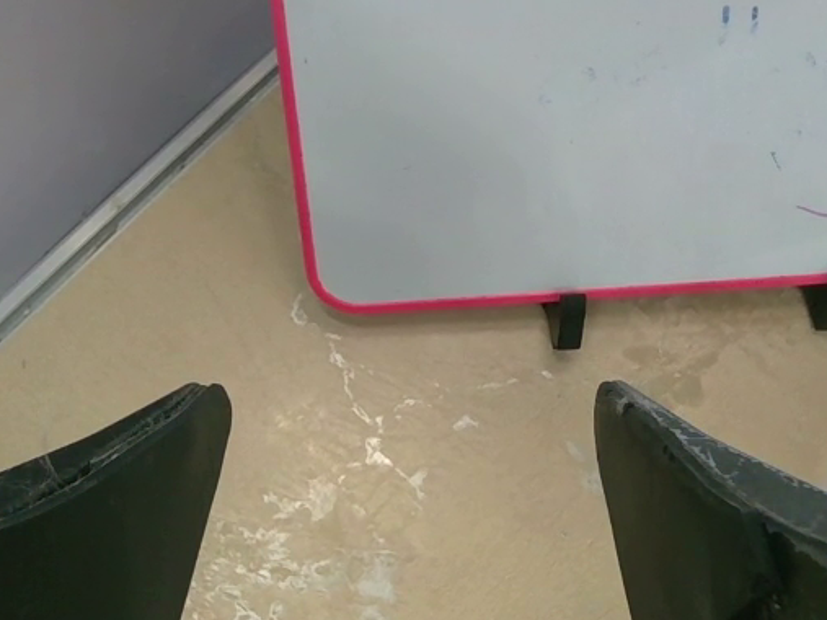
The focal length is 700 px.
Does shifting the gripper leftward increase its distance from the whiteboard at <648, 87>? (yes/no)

yes

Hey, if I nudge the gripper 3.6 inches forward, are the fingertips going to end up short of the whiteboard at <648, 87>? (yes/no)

yes

